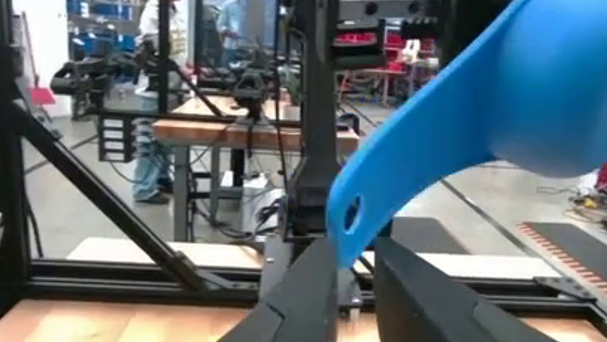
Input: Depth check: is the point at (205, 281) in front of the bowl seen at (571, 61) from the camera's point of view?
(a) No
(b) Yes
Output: a
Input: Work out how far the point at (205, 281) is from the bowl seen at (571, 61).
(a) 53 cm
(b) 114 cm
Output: a
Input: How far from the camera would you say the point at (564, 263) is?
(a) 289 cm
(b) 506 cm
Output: a
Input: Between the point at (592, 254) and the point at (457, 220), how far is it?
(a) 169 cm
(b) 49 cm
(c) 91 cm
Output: c
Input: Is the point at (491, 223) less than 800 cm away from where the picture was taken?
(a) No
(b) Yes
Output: b
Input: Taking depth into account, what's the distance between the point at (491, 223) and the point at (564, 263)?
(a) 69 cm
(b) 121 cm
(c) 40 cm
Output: a
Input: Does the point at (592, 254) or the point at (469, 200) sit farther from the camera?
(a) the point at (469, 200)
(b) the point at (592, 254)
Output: a
